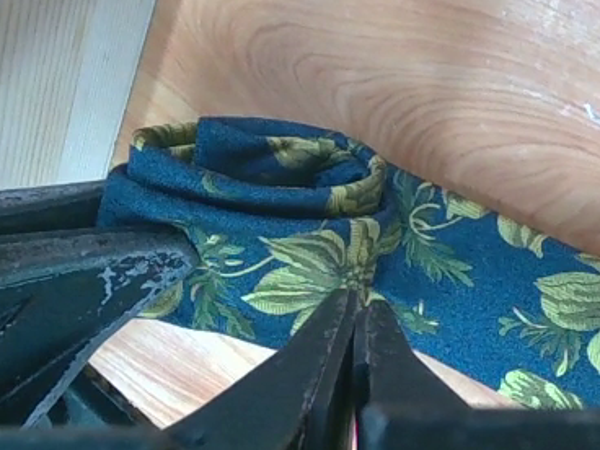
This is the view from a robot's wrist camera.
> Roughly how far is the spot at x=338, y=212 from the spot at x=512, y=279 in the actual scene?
0.047 meters
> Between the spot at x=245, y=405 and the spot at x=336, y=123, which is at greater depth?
The spot at x=336, y=123
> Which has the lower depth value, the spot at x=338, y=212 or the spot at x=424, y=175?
The spot at x=338, y=212
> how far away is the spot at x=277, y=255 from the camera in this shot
0.155 meters
